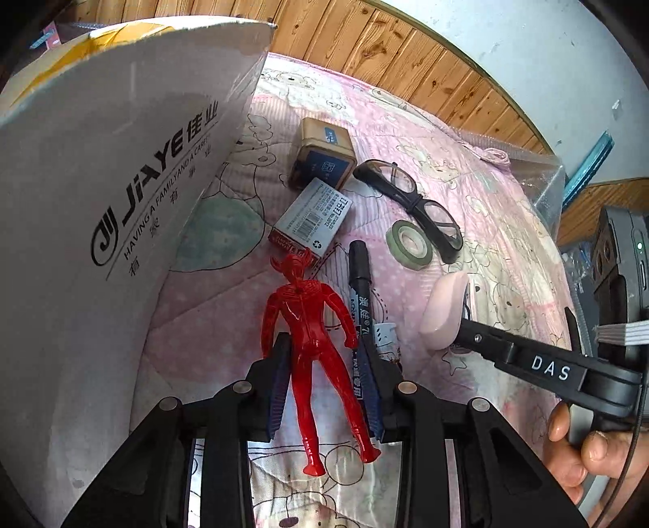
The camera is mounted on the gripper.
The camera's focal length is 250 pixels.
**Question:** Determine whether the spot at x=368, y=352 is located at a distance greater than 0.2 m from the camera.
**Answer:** no

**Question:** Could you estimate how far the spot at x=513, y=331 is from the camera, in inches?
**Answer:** 9 in

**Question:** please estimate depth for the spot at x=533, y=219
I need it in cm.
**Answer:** 52 cm

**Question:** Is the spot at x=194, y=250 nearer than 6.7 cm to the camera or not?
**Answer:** no

